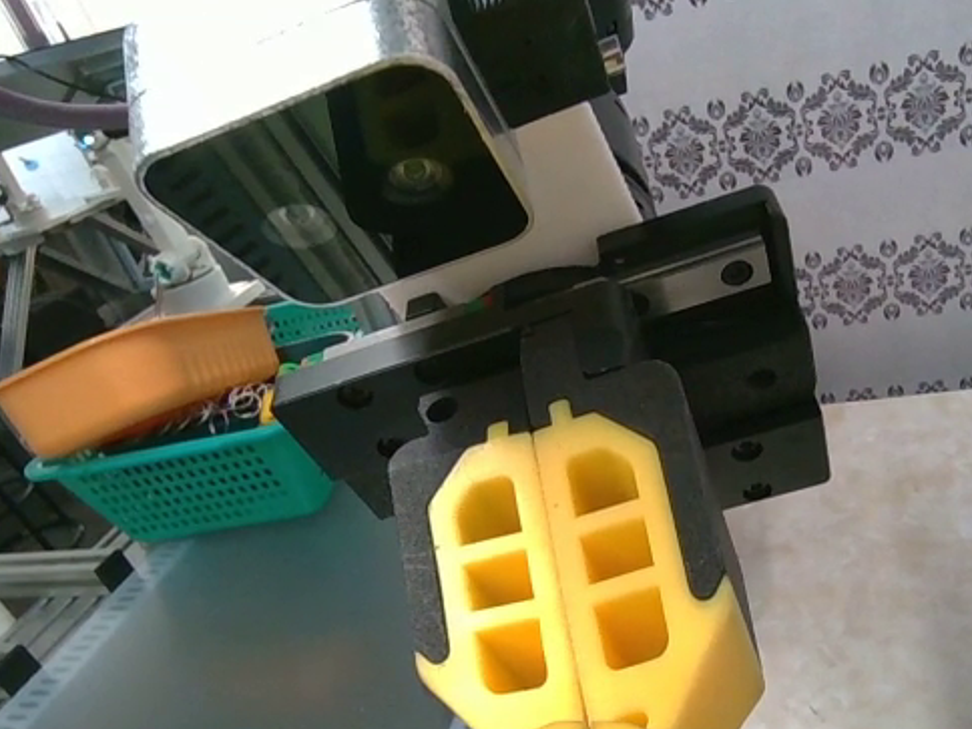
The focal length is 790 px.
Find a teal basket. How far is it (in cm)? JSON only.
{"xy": [237, 478], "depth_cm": 66.3}
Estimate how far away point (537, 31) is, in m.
0.103
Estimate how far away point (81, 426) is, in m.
0.620
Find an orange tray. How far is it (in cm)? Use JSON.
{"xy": [131, 376], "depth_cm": 61.5}
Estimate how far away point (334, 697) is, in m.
0.504
